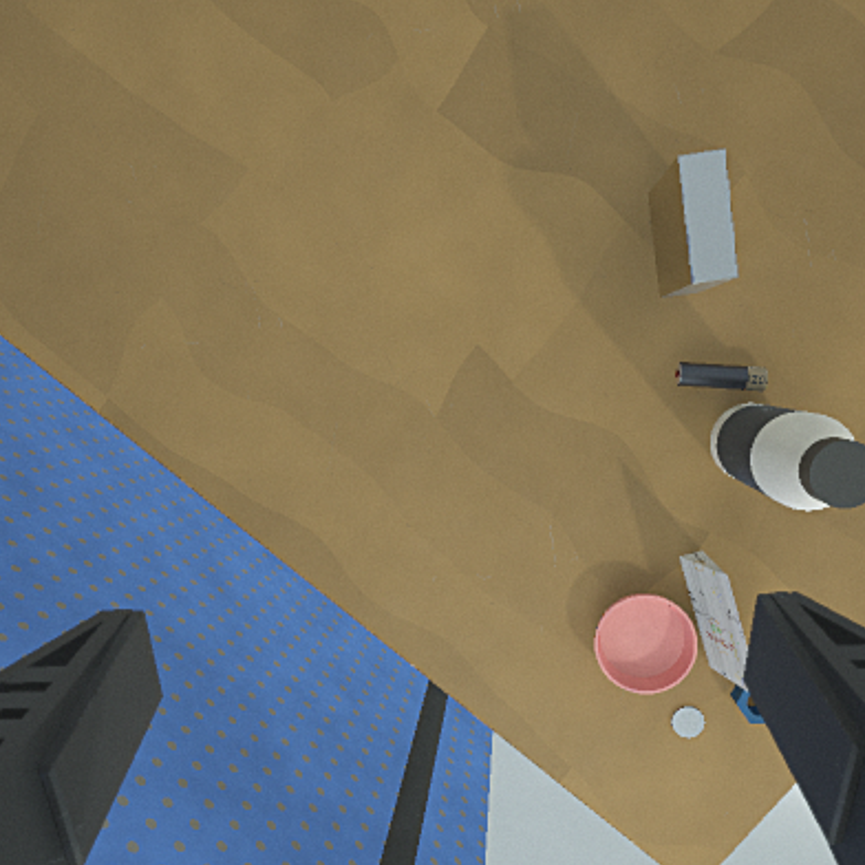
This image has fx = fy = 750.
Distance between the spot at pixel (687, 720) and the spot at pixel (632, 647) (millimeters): 58
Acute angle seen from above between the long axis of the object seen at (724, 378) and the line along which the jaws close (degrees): 5
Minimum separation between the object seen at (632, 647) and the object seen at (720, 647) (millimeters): 8
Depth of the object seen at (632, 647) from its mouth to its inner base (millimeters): 13
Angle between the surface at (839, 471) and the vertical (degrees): 90
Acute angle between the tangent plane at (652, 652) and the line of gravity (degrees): 90
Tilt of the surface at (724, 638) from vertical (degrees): 15
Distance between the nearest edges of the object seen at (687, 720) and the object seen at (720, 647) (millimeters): 28
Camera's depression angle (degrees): 82
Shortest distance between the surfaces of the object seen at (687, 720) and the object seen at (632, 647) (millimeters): 24
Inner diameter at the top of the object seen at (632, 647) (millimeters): 58
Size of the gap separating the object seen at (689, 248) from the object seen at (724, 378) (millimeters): 39
